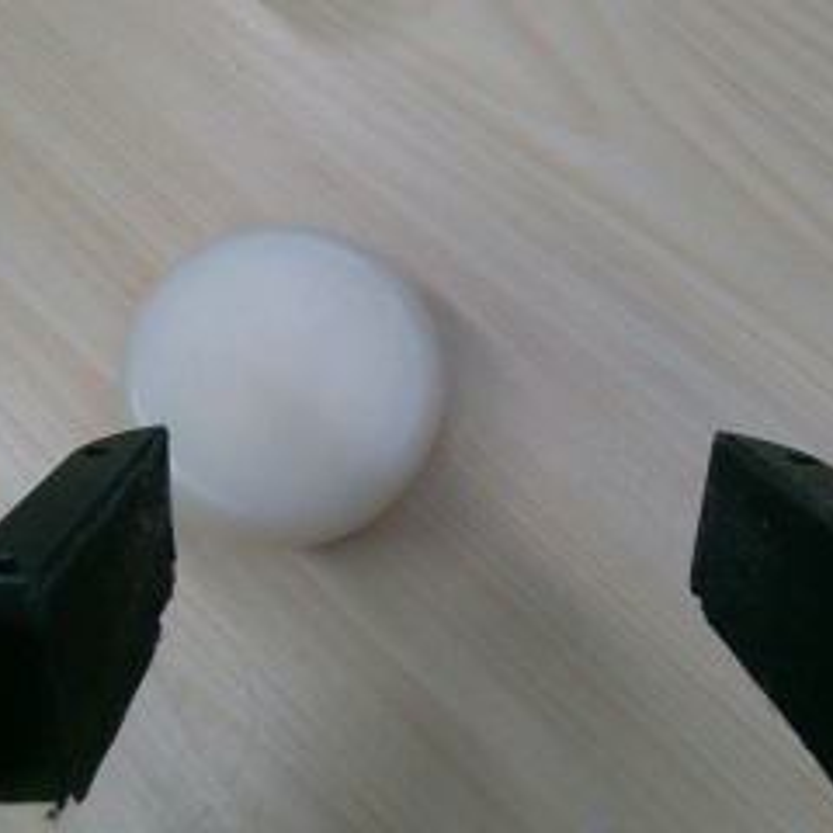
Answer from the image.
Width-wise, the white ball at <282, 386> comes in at 0.062m.
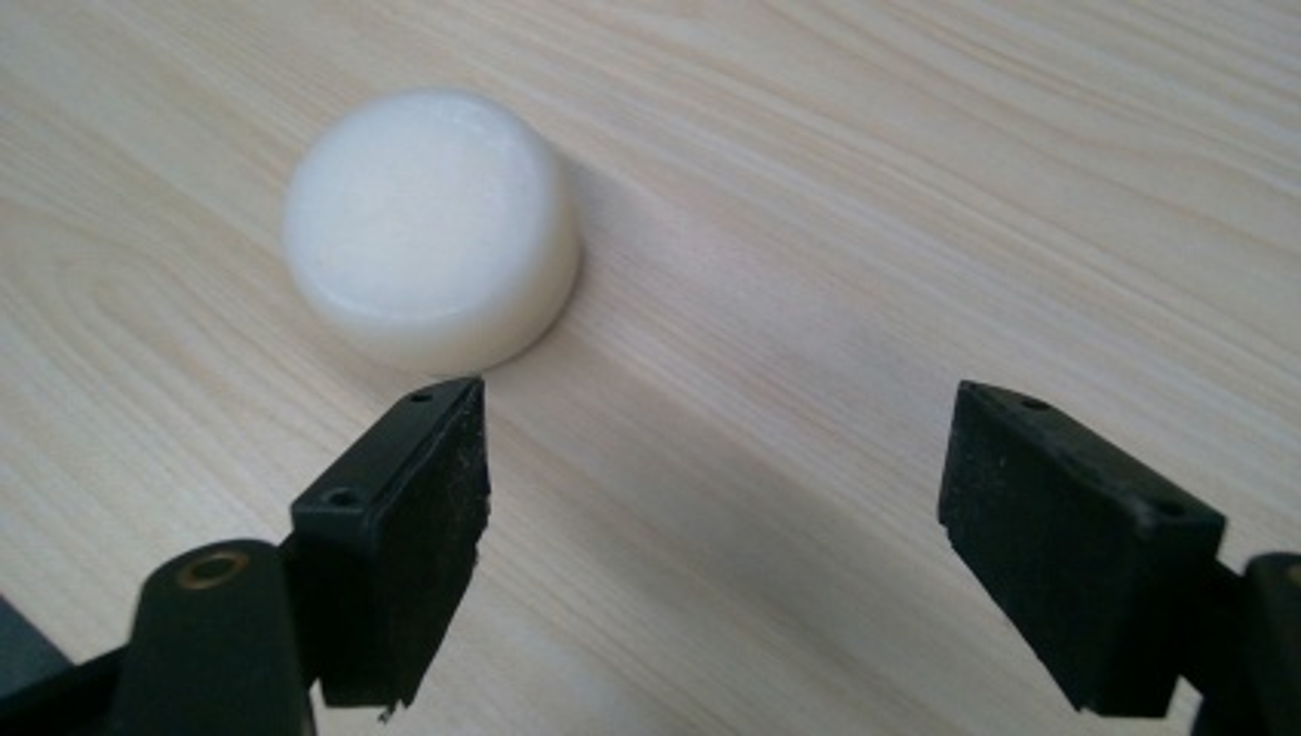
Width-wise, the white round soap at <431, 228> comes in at 0.067m.
